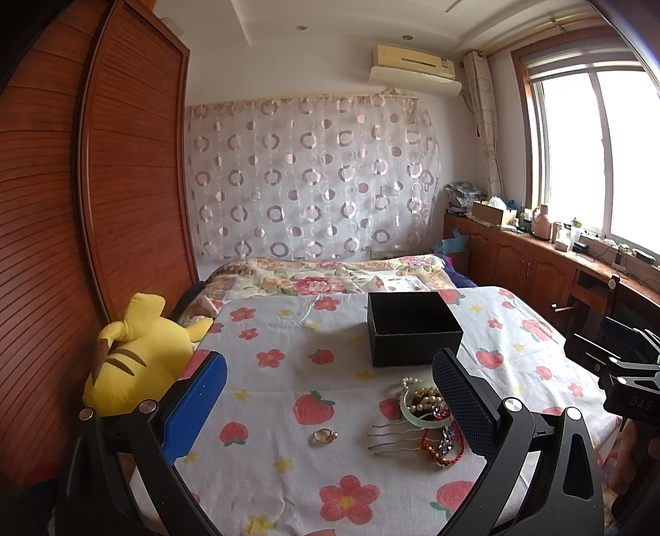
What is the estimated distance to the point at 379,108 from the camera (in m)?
1.824

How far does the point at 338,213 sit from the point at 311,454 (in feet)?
6.868

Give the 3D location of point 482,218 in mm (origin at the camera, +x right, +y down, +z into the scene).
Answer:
(1227, -499, 1727)

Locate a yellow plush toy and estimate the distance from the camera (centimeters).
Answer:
(140,359), 46.3 centimeters

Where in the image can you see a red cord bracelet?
(444, 450)

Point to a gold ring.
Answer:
[324,436]

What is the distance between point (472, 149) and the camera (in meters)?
1.995

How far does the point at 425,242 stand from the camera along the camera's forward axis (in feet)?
7.556

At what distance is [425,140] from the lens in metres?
1.947

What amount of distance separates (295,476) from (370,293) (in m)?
0.307

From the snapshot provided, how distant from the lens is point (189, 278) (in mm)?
1227

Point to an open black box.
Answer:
(413, 334)

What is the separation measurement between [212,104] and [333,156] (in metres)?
1.210

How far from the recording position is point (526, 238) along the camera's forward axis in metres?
1.274

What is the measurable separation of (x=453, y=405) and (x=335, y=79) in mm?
2429

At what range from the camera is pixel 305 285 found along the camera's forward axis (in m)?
1.293

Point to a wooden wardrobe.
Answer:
(83,206)

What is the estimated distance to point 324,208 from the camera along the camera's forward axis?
213.0 cm

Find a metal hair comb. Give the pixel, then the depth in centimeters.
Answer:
(401,439), 22.7 centimeters

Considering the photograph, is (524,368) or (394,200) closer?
(524,368)

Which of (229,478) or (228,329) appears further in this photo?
(228,329)

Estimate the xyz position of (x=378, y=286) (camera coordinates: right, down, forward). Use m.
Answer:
(0.236, 0.026, 1.189)

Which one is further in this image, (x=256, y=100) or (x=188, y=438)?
(x=256, y=100)
